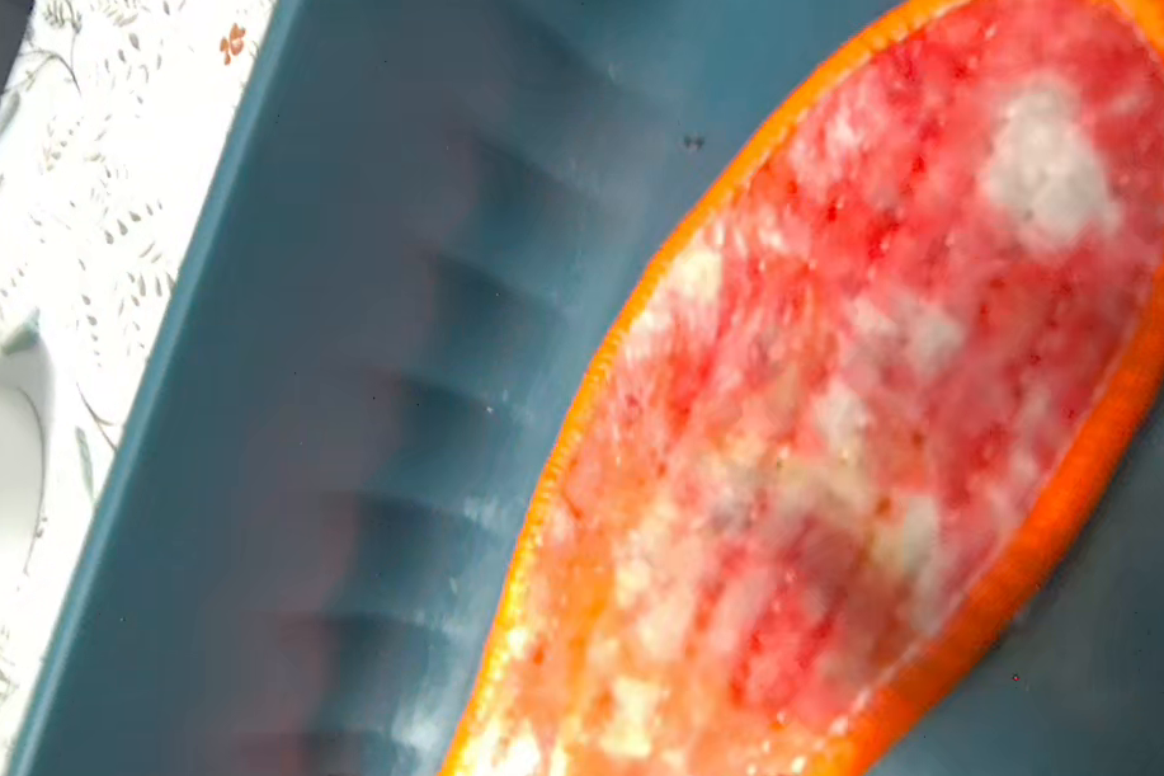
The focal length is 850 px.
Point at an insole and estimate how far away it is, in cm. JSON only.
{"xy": [871, 384], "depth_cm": 11.8}
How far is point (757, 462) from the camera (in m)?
0.126
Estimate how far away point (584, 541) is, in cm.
14.2
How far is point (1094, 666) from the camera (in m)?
0.104
